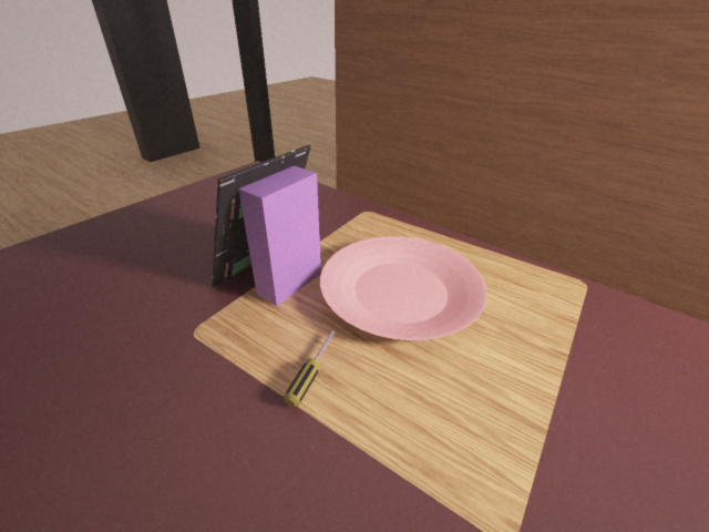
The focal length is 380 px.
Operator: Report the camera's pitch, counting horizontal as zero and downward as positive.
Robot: About 36°.
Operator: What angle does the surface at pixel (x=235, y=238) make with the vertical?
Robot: About 21°.
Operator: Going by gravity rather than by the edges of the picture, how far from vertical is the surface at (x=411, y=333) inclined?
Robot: About 66°.
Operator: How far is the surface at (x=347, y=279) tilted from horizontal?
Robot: About 21°.
